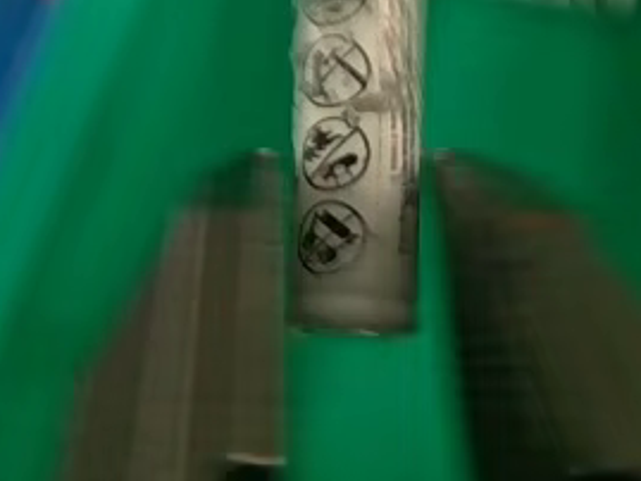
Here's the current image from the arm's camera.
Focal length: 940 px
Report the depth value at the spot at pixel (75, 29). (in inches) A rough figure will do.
5 inches
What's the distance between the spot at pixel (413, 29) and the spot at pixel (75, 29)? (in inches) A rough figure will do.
2 inches
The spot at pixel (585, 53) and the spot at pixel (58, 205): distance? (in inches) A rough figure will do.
5 inches
